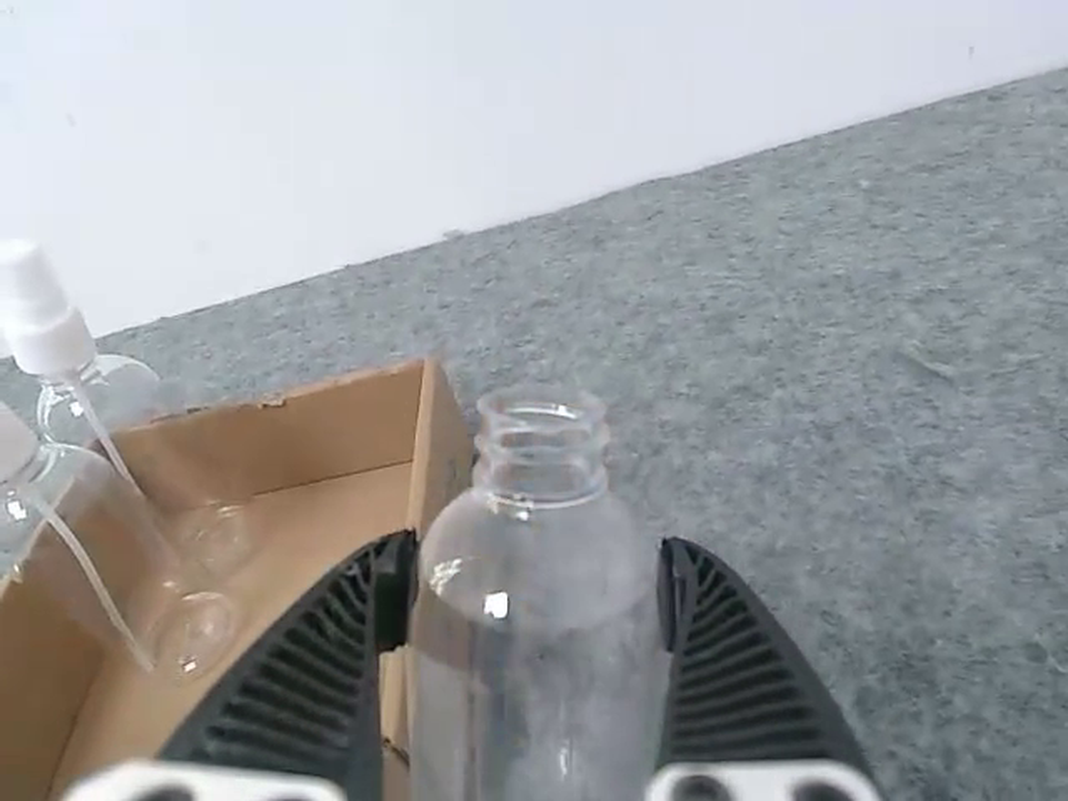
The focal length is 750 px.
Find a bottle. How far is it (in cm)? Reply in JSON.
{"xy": [539, 666], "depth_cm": 11.5}
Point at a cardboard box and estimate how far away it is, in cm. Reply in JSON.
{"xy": [351, 459], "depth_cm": 32.9}
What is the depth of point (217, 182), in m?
0.440
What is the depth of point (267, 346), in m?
0.436
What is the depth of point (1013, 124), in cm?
42.6
